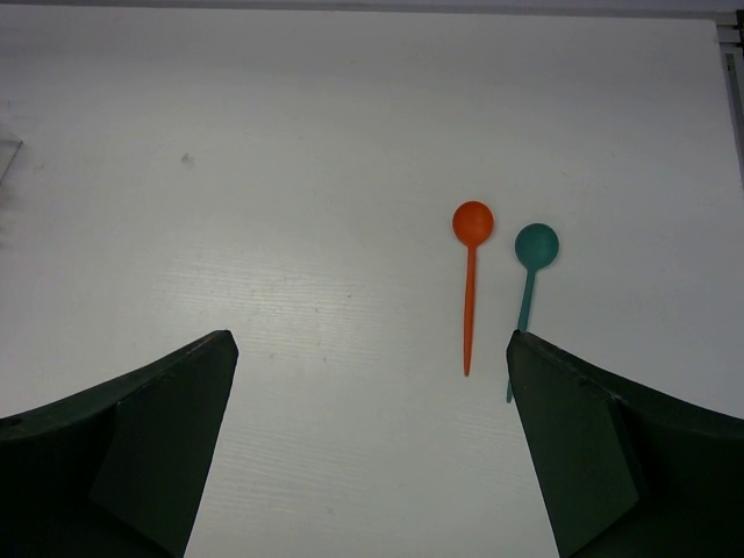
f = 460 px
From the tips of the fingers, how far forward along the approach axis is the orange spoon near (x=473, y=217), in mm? 267
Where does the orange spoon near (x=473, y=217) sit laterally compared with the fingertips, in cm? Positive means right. 10.5
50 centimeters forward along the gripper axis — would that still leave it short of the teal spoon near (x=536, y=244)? no
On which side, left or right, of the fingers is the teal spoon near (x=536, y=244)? right
